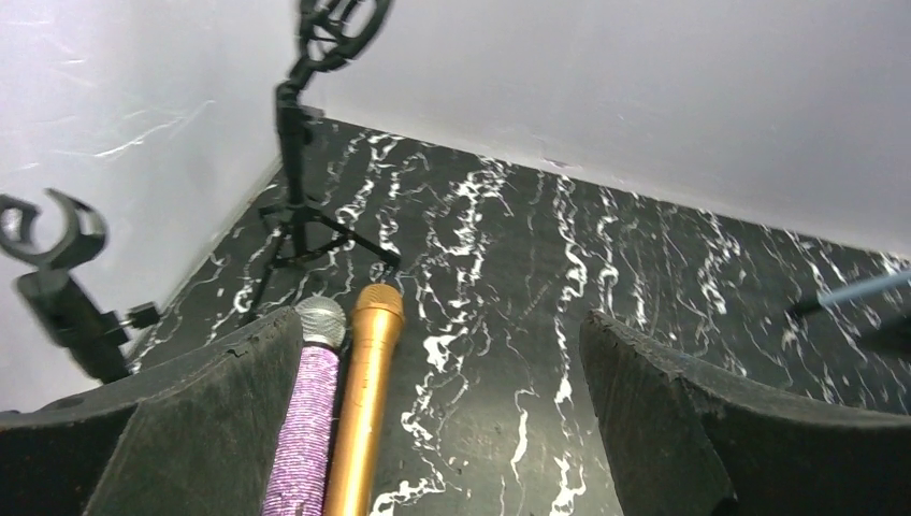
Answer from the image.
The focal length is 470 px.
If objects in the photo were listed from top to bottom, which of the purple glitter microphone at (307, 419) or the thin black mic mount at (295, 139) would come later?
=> The purple glitter microphone.
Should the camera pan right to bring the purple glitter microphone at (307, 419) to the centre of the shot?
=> No.
